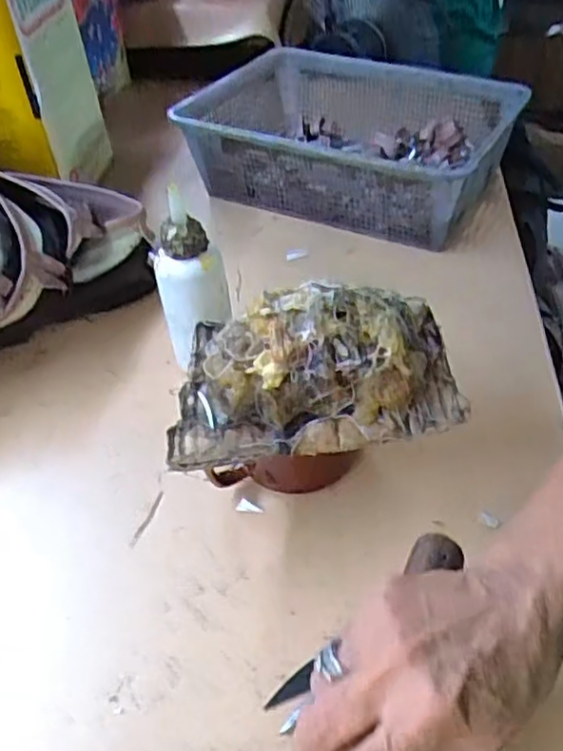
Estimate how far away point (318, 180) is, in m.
0.680
